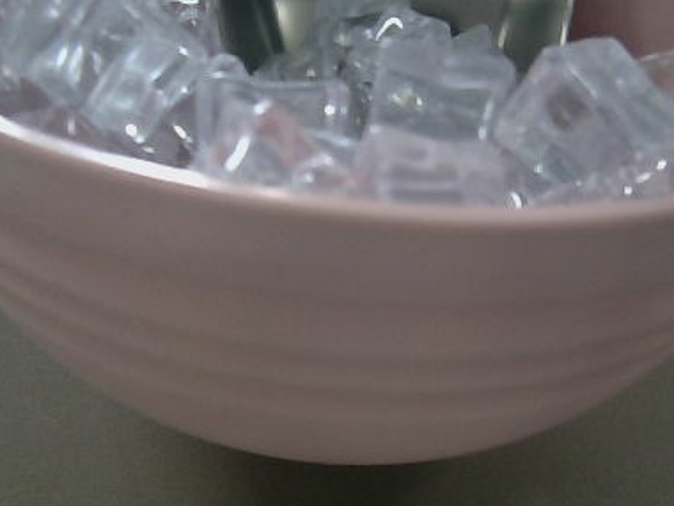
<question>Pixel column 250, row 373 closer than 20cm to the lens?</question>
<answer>yes</answer>
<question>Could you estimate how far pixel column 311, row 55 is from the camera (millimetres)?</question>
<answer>Estimated at 198mm.</answer>
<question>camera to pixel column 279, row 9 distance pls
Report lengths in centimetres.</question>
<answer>Its depth is about 20.1cm.</answer>
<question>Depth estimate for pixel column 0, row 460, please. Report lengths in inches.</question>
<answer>It's about 8.2in away.</answer>
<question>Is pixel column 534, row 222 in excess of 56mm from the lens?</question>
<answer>yes</answer>
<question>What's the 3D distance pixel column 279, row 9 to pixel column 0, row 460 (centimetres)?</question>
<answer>It comes to 13.2cm.</answer>
